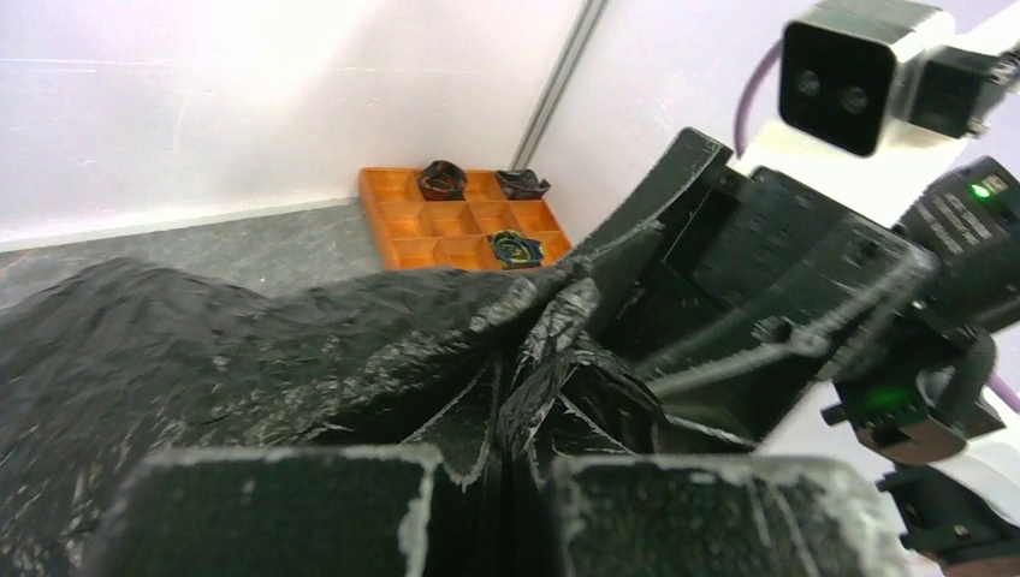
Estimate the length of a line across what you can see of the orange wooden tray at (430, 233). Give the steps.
True span ≈ 35.4 cm
Opposite edges: (369, 218), (556, 221)
Apparent span = √((556 − 369)² + (221 − 218)²) = 187 px
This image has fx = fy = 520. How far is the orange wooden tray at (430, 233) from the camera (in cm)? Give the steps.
Depth = focal length × true span ÷ apparent span = 520 × 35.4 ÷ 187 = 98.4 cm
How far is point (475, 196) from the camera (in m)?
1.013
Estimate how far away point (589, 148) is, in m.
0.975
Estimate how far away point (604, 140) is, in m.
0.944
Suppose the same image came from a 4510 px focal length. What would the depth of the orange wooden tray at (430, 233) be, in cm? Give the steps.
Depth = focal length × true span ÷ apparent span = 4510 × 35.4 ÷ 187 = 853.8 cm
